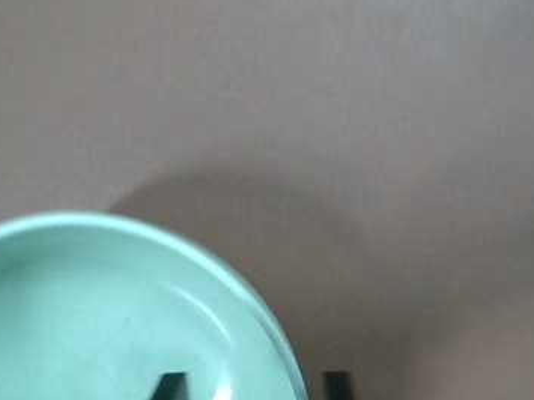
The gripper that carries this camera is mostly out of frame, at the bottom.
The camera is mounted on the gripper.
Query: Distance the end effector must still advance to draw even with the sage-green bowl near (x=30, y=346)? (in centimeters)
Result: 3.3 cm
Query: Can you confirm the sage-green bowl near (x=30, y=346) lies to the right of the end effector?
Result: No
